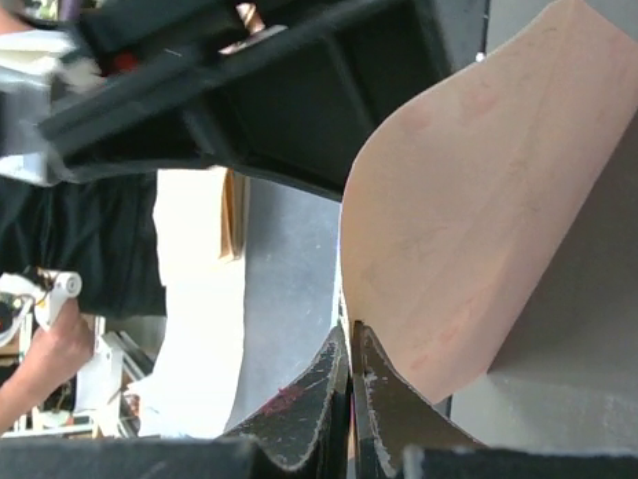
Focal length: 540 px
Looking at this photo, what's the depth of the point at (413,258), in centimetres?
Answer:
It's about 15.5 centimetres away.
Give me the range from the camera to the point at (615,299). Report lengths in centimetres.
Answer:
Roughly 20.8 centimetres.
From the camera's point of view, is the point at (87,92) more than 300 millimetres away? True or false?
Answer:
False
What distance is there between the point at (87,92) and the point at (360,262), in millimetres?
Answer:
Looks like 81 millimetres.
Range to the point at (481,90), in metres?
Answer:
0.145 metres.
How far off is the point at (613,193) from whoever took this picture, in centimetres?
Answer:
I'd estimate 21.2 centimetres.
